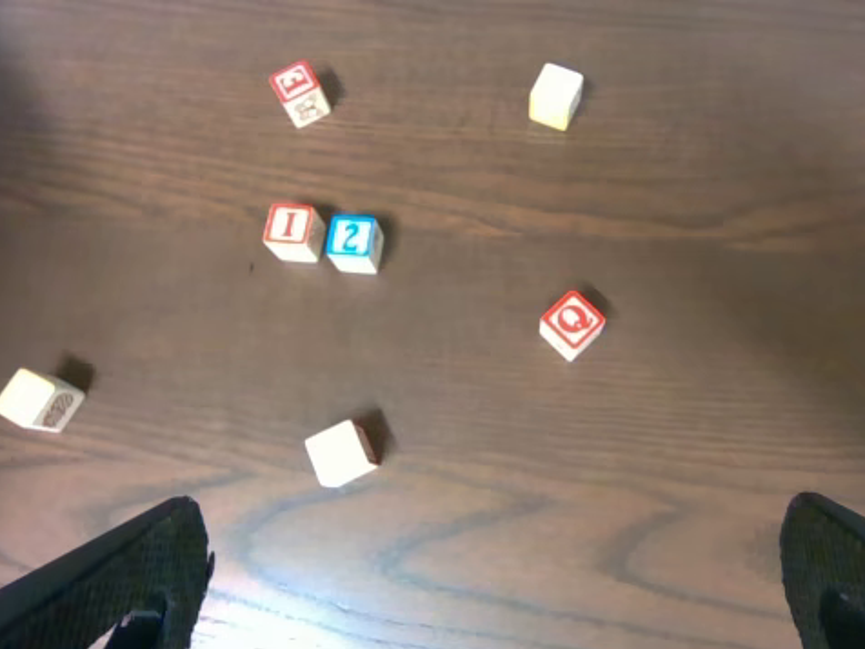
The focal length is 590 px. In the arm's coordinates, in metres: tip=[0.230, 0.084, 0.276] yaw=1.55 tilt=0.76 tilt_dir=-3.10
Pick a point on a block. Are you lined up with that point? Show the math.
Block: pixel (40, 400)
Going straight down, the gripper lands at: (517, 529)
Offset right in the picture ≈ -0.305 m
Offset up in the picture ≈ 0.076 m
Picture right, in the arm's axes = (cos(yaw), sin(yaw)) = (cos(1.55), sin(1.55)) = (0.021, 1.000)
Picture up, in the arm's axes = (-sin(yaw), cos(yaw)) = (-1.000, 0.021)
Move = offset right × picture right + offset up × picture up = -0.305 × (0.021, 1.000) + 0.076 × (-1.000, 0.021) = (-0.082, -0.303) m
New position = tip + move = (0.230, 0.084) + (-0.082, -0.303) = (0.148, -0.219) m
Distance to move = √((-0.082)² + (-0.303)²) = 0.314 m
Lined up (within 0.02 m)? 0.314 ≥ 0.02, so no
